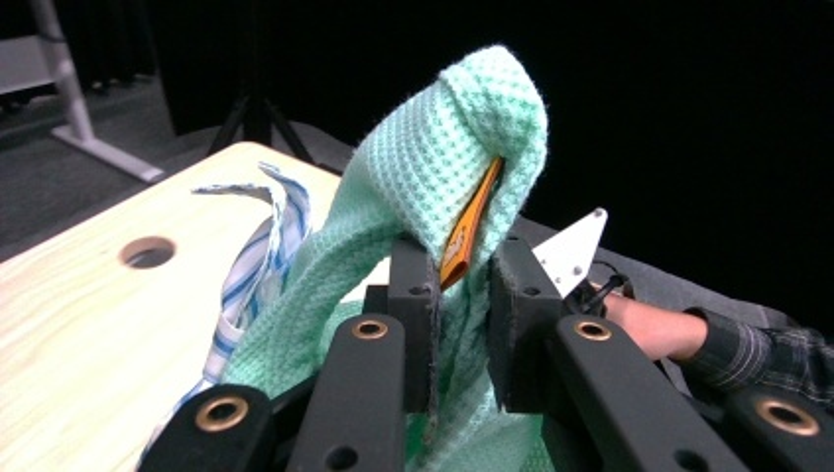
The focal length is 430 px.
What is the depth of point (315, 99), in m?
1.448
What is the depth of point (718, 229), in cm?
103.7
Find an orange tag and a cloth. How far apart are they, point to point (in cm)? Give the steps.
Orange tag: pixel (469, 229), depth ~ 9.6 cm
Cloth: pixel (433, 168), depth ~ 9.4 cm
Difference across the image ~ 1.6 cm
Depth difference = 9.6 - 9.4 = 0.2 cm
Straight-line distance = sqrt(difference across the image**2 + depth difference**2) = sqrt(1.6**2 + 0.2**2) = 1.6 cm
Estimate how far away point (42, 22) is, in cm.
133.7
